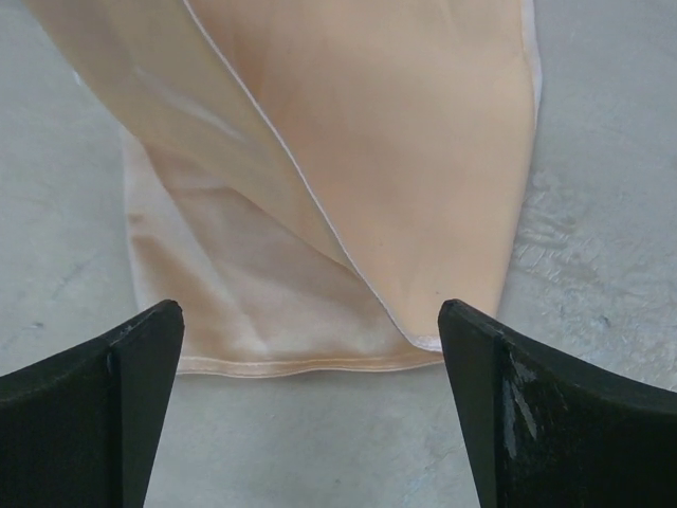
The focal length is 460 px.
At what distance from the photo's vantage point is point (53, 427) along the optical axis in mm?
73

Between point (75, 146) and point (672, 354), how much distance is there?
13.24 inches

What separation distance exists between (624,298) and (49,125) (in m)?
0.33

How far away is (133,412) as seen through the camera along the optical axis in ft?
0.35

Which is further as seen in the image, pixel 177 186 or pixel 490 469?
pixel 177 186

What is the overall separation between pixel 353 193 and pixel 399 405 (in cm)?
11.3

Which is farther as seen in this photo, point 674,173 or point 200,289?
point 674,173

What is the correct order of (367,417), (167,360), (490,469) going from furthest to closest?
(367,417) > (167,360) > (490,469)

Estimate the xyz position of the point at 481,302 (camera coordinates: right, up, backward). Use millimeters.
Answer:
(74, -25, -242)

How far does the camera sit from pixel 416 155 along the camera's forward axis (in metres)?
0.26

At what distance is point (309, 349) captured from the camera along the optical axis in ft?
0.76

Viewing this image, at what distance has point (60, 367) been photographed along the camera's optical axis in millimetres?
87

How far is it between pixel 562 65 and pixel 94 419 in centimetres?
29.3

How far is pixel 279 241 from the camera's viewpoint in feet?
0.79

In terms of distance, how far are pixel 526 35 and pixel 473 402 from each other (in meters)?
0.24

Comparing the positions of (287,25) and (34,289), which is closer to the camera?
(34,289)

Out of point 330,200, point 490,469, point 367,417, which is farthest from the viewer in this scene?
point 330,200

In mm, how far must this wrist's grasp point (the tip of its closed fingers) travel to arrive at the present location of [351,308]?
90

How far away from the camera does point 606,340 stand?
0.796 ft

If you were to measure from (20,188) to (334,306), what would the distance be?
0.18 metres

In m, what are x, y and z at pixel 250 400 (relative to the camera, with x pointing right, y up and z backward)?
(-0.044, -0.073, -0.226)

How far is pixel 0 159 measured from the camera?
241 millimetres

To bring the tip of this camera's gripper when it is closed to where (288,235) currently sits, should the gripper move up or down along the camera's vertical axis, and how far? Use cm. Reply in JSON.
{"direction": "up", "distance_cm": 2.7}

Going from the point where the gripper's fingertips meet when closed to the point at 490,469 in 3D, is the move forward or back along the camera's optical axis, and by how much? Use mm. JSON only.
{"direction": "back", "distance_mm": 39}

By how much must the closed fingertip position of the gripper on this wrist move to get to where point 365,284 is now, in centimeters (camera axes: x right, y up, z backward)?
(2.3, 0.2, -8.9)

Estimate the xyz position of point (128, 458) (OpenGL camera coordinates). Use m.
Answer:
(-0.049, -0.047, -0.102)

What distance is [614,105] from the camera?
0.883 feet
